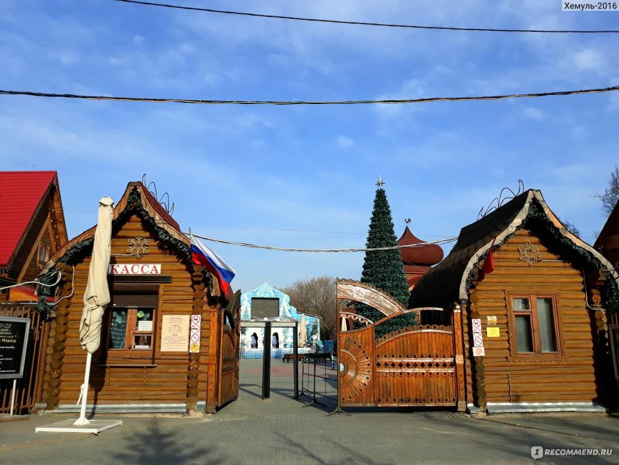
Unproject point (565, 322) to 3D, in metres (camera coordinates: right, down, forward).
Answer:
(6.61, 2.33, 12.31)

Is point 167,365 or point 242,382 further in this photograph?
point 242,382

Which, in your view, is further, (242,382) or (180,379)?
(242,382)

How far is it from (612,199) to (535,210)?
29.3 m

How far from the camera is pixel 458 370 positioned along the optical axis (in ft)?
39.0

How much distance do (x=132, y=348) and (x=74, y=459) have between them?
15.3 feet

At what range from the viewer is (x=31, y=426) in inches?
383

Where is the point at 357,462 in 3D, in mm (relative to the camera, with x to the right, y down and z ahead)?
(738, 3559, 7367)

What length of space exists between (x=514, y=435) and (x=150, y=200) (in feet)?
32.7

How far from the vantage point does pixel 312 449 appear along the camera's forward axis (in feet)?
27.1

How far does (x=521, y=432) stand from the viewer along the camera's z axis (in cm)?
967

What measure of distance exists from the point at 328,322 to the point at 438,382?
56.4 metres

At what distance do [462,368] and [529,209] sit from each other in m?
4.35

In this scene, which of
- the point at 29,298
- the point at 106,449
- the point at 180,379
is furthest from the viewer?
the point at 29,298

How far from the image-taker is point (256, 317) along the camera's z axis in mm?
20297

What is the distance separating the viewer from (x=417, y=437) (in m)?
9.27

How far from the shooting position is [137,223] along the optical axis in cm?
1243

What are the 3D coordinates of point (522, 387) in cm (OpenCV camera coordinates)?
(533, 387, 1190)

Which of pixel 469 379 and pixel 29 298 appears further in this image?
pixel 29 298

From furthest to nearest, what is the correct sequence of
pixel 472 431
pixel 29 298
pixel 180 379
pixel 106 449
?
pixel 29 298 → pixel 180 379 → pixel 472 431 → pixel 106 449

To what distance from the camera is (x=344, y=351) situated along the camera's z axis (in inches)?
468

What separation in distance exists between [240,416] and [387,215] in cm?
1624

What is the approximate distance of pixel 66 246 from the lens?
11617mm
